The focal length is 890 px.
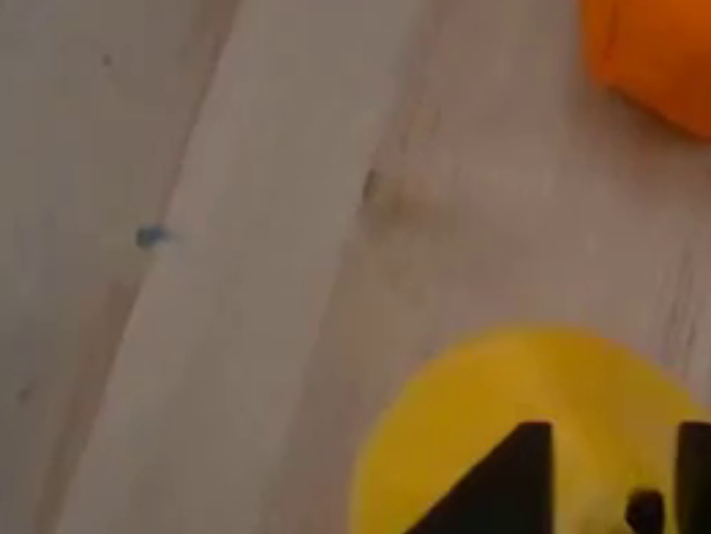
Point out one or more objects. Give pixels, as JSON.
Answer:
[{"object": "yellow lemon", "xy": [480, 429]}]

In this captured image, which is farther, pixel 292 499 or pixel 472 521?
pixel 292 499

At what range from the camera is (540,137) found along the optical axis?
22.4 centimetres

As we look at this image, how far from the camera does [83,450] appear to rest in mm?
227

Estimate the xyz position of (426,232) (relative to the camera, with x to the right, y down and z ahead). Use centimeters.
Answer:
(1.8, -0.8, 22.4)

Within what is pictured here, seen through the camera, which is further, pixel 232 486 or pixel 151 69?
pixel 151 69

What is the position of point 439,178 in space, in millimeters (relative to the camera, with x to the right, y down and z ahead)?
(22, -22, 227)

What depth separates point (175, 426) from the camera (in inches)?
8.82

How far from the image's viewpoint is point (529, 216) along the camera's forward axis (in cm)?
22.0

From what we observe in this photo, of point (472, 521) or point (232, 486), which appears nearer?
point (472, 521)

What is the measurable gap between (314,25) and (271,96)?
2.2 centimetres

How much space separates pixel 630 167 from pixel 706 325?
0.045 meters

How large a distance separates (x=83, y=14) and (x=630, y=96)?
0.146 metres

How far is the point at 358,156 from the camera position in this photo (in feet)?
0.761

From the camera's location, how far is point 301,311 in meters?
0.225

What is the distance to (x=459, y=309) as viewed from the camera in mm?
218

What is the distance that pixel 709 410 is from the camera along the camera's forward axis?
7.88 inches

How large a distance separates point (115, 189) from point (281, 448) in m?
0.079
